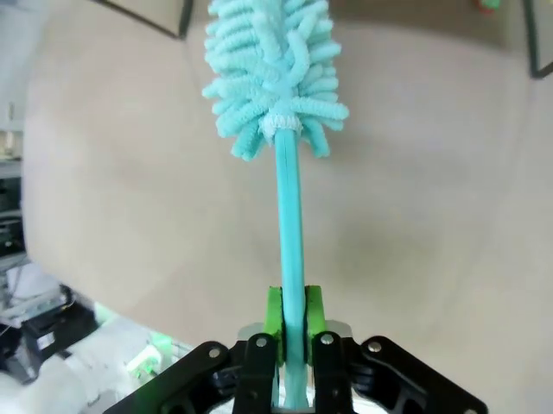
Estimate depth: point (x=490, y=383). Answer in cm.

24.6

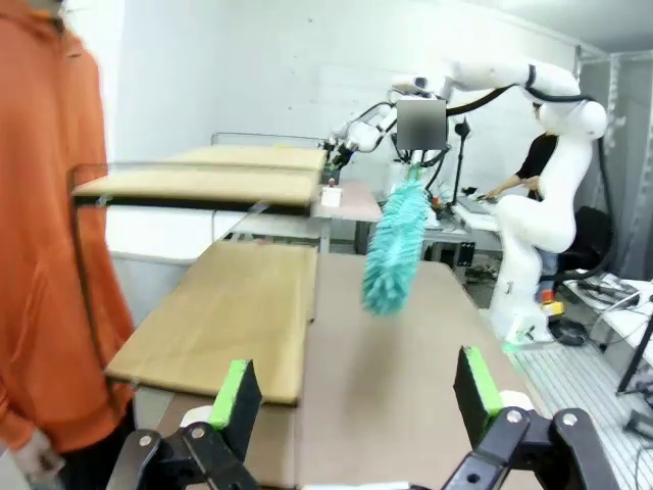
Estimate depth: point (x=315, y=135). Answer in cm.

337.5

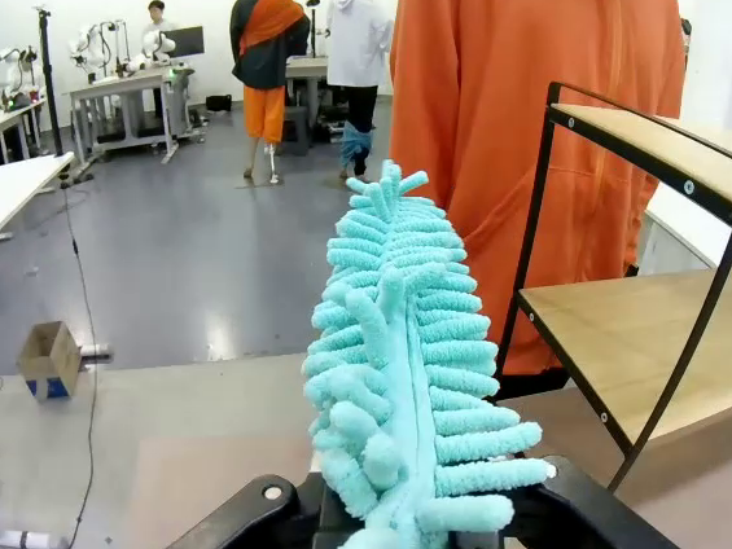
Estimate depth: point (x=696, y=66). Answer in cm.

148.6

